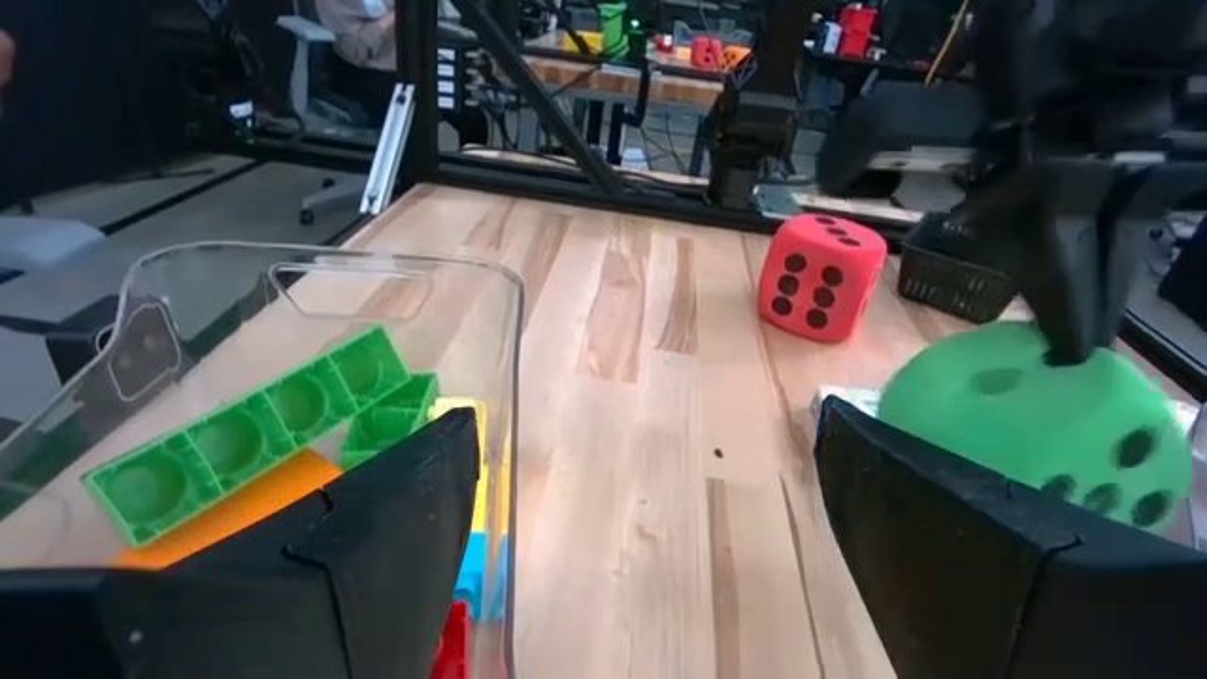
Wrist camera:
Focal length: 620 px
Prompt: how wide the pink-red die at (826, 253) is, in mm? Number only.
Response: 83

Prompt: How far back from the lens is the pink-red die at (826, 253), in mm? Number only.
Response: 461

